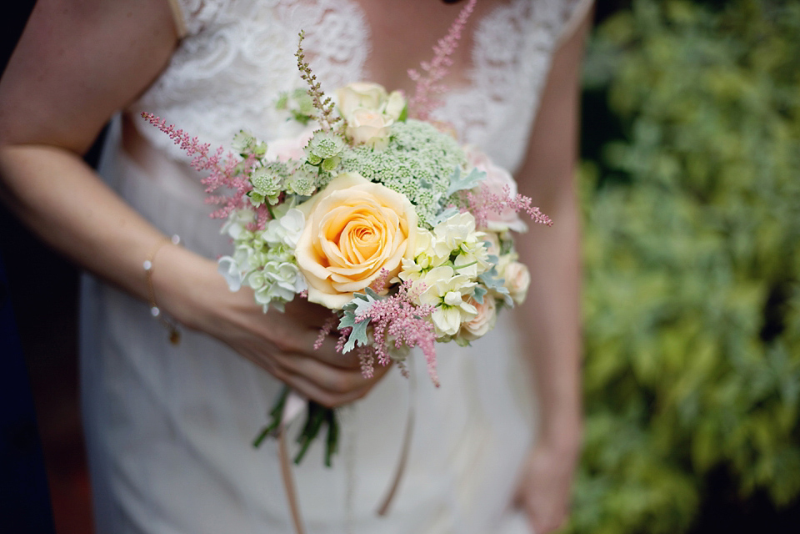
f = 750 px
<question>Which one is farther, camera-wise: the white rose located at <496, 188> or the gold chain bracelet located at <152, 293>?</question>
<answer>The gold chain bracelet</answer>
